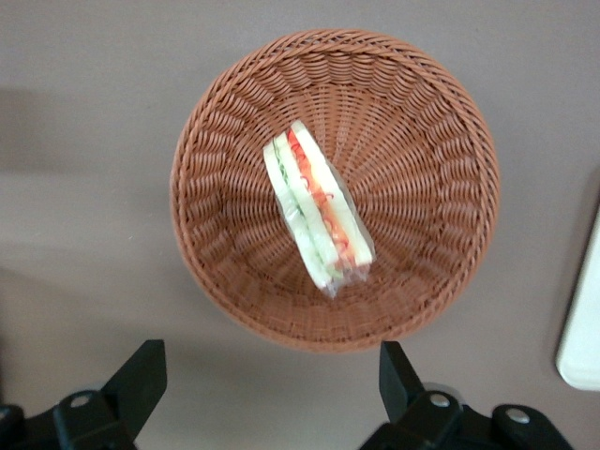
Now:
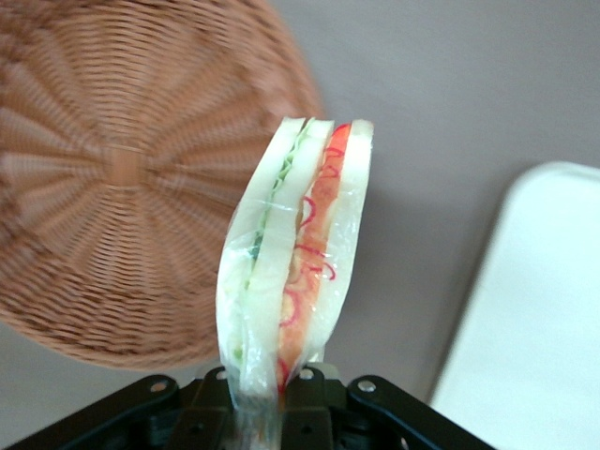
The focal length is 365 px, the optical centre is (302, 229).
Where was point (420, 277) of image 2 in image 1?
[546, 253]
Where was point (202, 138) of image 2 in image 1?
[387, 173]
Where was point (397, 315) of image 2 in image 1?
[530, 284]
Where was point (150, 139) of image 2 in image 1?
[351, 178]
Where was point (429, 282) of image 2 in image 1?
[554, 255]
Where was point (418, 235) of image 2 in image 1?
[543, 222]
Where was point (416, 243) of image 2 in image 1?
[542, 228]
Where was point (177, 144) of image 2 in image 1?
[369, 180]
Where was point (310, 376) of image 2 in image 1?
on the gripper
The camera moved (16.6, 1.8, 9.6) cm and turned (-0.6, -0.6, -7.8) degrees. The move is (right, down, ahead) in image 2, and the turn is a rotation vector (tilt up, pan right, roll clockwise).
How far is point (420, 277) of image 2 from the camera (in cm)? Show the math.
In image 1: (546, 253)
Lens distortion: small
Without the rotation = (546, 253) rotated by (0.6, 0.6, 7.8) degrees = (546, 283)
Shift in x = 546 − 420 = 126 px
Pixels from centre = 546 − 302 = 244 px
Depth = (focal length × move right − pixels from centre × move ahead) / shift = (365 × 16.6 − 244 × 9.6) / 126 = (6059 − 2342.4) / 126 = 3716.6 / 126 = 29.5 cm
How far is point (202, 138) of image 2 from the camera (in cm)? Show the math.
In image 1: (387, 173)
Lens distortion: small
Without the rotation = (387, 173) rotated by (0.6, 0.6, 7.8) degrees = (398, 181)
Shift in x = 398 − 202 = 196 px
Pixels from centre = 398 − 302 = 96 px
Depth = (focal length × move right − pixels from centre × move ahead) / shift = (365 × 16.6 − 96 × 9.6) / 196 = (6059 − 921.6) / 196 = 5137.4 / 196 = 26.2 cm
